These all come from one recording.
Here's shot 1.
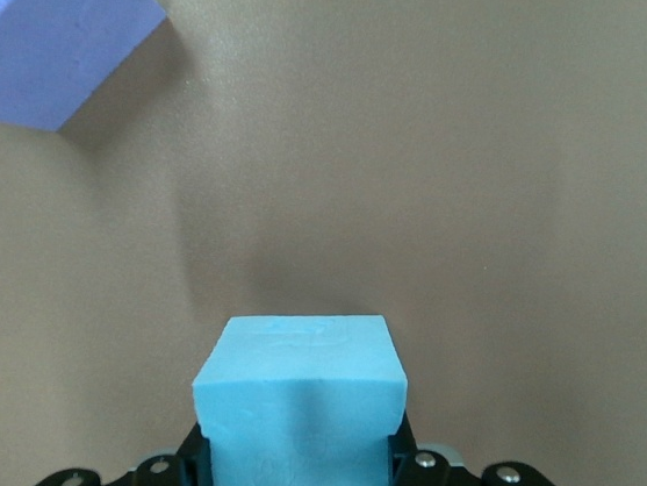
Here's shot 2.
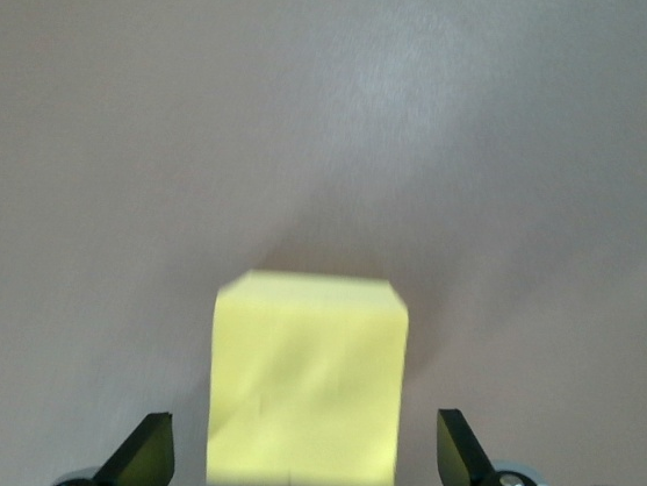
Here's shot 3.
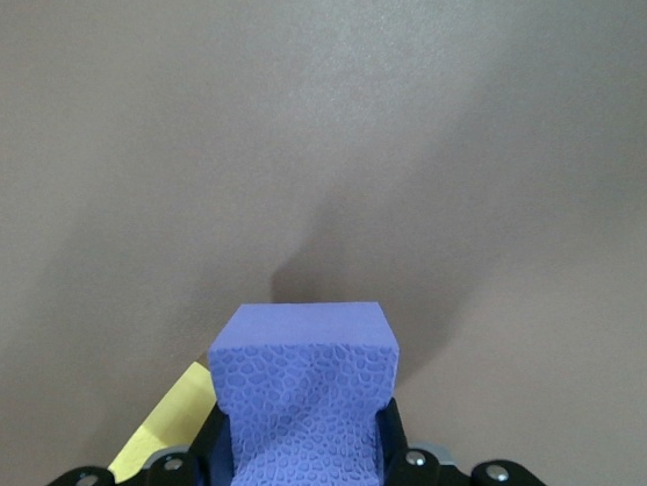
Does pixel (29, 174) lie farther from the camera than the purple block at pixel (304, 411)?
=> yes
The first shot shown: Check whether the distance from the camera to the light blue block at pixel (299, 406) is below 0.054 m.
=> no
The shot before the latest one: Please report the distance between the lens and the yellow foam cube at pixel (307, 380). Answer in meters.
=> 0.143 m or so.
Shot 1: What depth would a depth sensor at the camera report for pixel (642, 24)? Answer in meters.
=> Its depth is about 0.164 m.
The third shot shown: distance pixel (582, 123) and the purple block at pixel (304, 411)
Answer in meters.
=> It comes to 0.176 m.
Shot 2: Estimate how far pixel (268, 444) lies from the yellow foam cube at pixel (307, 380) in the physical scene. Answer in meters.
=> Estimated: 0.025 m.
